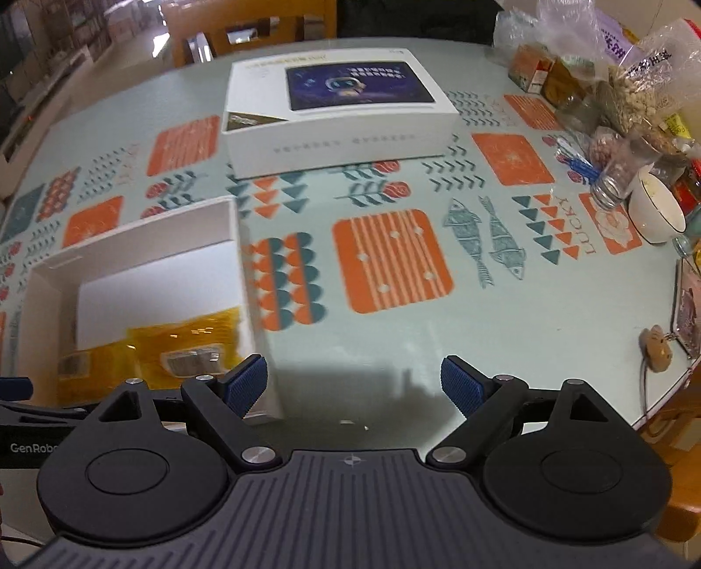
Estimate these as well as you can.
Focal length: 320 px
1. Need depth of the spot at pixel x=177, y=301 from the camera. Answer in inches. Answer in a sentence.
Along the camera's viewing axis, the spot at pixel x=177, y=301 is 10.4 in out.
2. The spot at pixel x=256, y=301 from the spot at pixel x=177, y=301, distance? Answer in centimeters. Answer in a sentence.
The actual distance between the spot at pixel x=256, y=301 and the spot at pixel x=177, y=301 is close to 7.6 cm.
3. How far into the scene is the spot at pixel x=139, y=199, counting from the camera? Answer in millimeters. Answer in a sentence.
The distance from the camera to the spot at pixel x=139, y=199 is 328 mm.
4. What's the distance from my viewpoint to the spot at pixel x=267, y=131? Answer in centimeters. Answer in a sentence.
The spot at pixel x=267, y=131 lies at roughly 28.9 cm from the camera.
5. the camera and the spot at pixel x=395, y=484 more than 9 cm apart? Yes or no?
no
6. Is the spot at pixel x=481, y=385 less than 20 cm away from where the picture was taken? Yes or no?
yes
